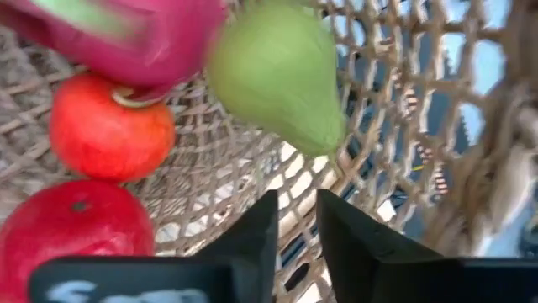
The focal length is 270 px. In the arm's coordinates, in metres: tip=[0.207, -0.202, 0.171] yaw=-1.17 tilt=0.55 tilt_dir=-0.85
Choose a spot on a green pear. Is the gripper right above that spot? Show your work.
Green pear: pixel (277, 76)
Going straight down, the gripper lands at: (191, 142)
Gap right in the picture: about 0.014 m
Gap up in the picture: about 0.051 m
Picture right, in the arm's axes = (cos(yaw), sin(yaw)) = (cos(-1.17), sin(-1.17)) = (0.390, -0.921)
Picture up, in the arm's axes = (-sin(yaw), cos(yaw)) = (0.921, 0.390)
Move = gap right * picture right + gap up * picture up = 0.014 * (0.390, -0.921) + 0.051 * (0.921, 0.390) = (0.052, 0.007) m
Goal = tip + move = (0.207, -0.202) + (0.052, 0.007) = (0.259, -0.195) m
Distance to move = sqrt(0.052^2 + 0.007^2) = 0.052 m
Lined up (within 0.02 m)? 0.052 >= 0.02, so no
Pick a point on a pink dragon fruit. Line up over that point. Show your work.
Pink dragon fruit: pixel (126, 34)
Going straight down, the gripper lands at: (191, 142)
Gap right in the picture: about -0.051 m
Gap up in the picture: about 0.072 m
Picture right, in the arm's axes = (cos(yaw), sin(yaw)) = (cos(-1.17), sin(-1.17)) = (0.390, -0.921)
Picture up, in the arm's axes = (-sin(yaw), cos(yaw)) = (0.921, 0.390)
Move = gap right * picture right + gap up * picture up = -0.051 * (0.390, -0.921) + 0.072 * (0.921, 0.390) = (0.046, 0.075) m
Goal = tip + move = (0.207, -0.202) + (0.046, 0.075) = (0.253, -0.127) m
Distance to move = sqrt(0.046^2 + 0.075^2) = 0.088 m
Already lined up (within 0.02 m)? 0.088 >= 0.02, so no
